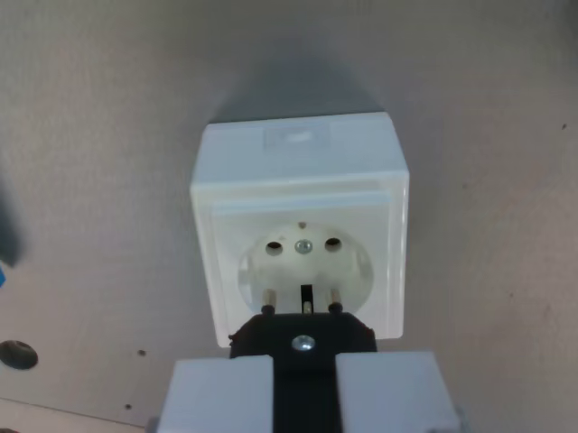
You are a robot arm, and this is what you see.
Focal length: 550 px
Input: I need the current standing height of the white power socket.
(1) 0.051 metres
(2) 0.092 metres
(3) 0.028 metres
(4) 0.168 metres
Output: (1) 0.051 metres
